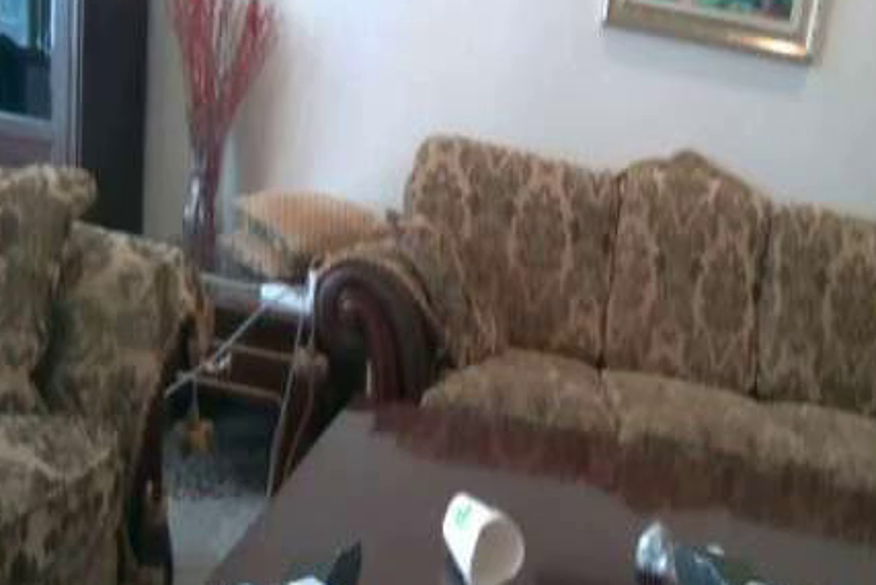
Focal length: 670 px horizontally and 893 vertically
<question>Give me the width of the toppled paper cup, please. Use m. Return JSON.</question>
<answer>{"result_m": 0.08}</answer>
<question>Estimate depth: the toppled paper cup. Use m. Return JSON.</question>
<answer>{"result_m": 0.82}</answer>
